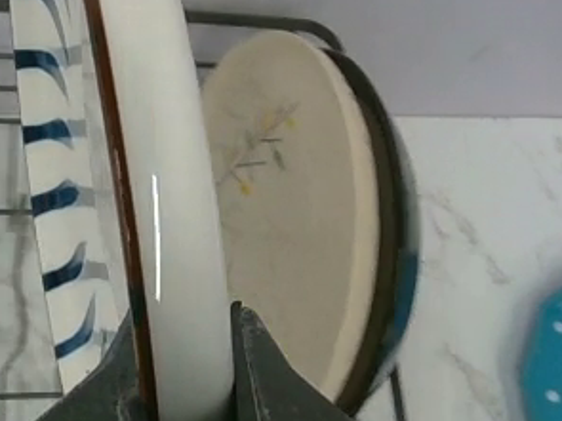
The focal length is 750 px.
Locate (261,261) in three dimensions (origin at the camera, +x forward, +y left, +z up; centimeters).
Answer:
(32.8, 0.9, -2.3)

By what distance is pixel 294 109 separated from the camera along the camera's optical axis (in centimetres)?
32.8

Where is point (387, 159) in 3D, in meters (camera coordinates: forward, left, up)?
(0.297, -0.041, 0.020)

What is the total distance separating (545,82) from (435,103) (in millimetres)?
79

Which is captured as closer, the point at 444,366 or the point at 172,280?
the point at 172,280

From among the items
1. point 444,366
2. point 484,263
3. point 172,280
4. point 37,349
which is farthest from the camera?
point 484,263

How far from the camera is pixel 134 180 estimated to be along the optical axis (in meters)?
0.092

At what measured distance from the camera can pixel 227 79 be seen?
39.3 centimetres

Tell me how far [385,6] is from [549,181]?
0.221 meters

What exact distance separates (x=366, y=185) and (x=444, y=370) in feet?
0.816

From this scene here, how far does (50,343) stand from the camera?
433 millimetres

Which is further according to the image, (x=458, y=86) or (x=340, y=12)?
(x=458, y=86)

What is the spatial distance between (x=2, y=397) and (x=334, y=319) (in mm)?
230

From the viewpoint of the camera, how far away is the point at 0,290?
0.437 meters

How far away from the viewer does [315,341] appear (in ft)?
0.956

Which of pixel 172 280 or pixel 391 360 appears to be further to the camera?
pixel 391 360

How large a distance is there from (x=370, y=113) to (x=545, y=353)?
28.1 cm

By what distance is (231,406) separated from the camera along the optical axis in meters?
0.099

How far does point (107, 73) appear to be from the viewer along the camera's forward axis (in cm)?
9.3

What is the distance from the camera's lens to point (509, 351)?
515 mm

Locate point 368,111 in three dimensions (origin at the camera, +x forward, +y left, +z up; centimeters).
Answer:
(30.6, -3.5, 4.0)

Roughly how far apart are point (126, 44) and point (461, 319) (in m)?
0.455

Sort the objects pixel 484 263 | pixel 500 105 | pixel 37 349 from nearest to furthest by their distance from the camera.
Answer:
pixel 37 349 < pixel 484 263 < pixel 500 105
